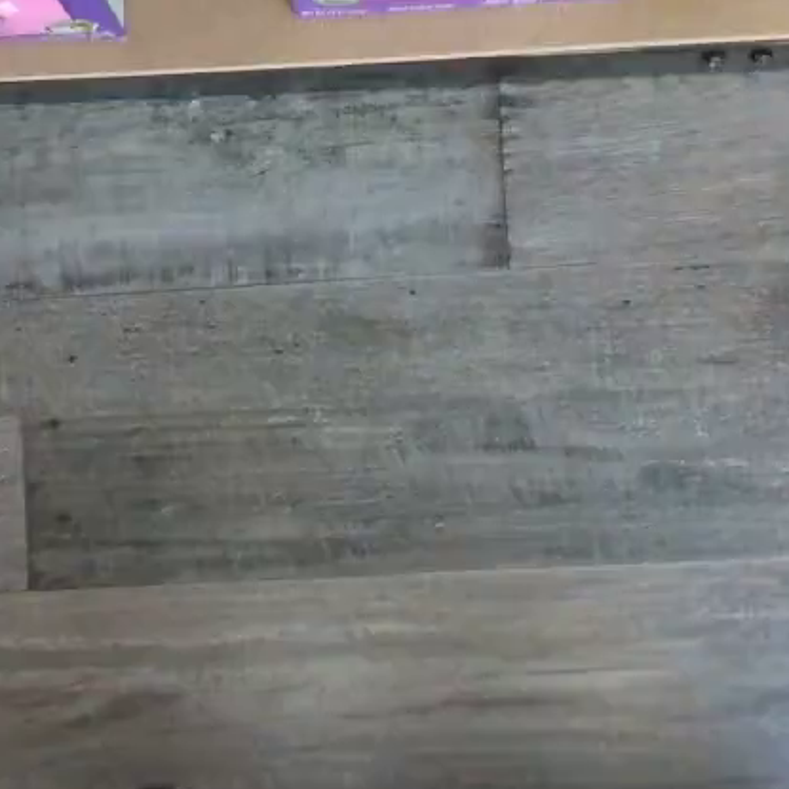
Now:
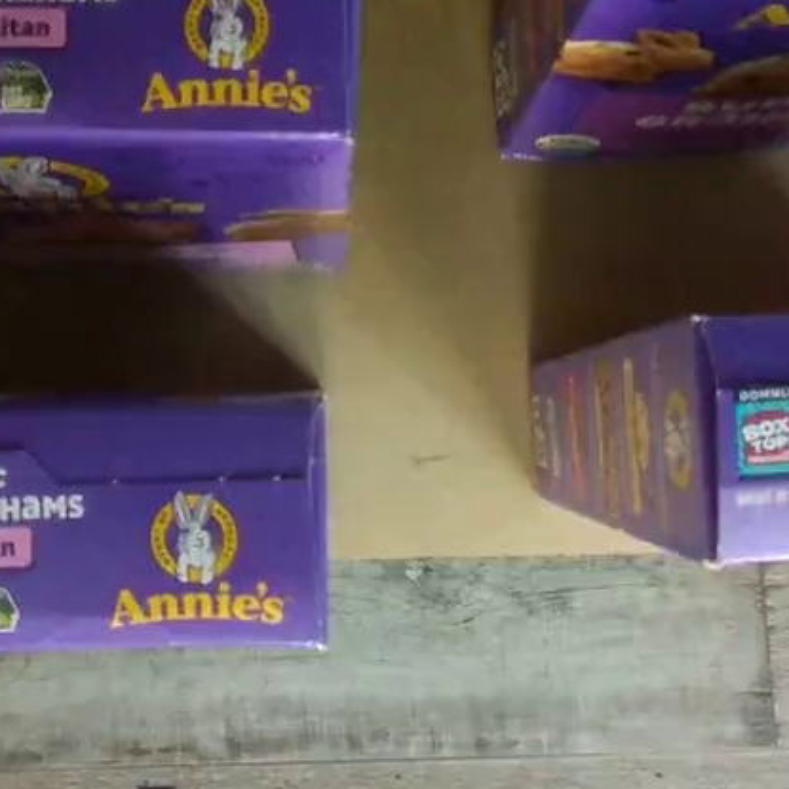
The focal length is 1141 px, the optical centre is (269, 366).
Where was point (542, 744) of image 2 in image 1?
[319, 271]
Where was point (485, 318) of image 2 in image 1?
out of view
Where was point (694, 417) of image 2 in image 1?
out of view
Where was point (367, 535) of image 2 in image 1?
[156, 52]
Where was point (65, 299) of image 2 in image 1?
out of view
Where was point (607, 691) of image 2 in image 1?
[373, 227]
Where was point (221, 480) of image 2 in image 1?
out of view
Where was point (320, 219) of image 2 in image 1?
out of view
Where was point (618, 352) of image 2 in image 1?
out of view
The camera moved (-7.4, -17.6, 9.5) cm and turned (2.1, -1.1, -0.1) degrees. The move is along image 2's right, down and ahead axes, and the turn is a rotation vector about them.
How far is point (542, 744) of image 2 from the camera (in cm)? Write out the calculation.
Match in image 1: (319, 271)
Lens distortion: small
Corrected for the turn = (319, 271) rotated by (-2.1, 1.1, 0.1) degrees = (341, 313)
Parallax in y = 313 - 744 = -431 px
Pixels from centre = 313 - 366 = -53 px
Depth = (focal length × move down - pixels from centre × move ahead) / parallax = (1141 × (-17.6) - (-53) × 9.5) / (-431) = (-20081.6 - (-503.5)) / (-431) = -19578.1 / (-431) = 45.4 cm
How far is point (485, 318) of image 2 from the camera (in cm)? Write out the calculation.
Match in image 1: out of view, so can't triangulate
Depth ≈ 40.4 cm
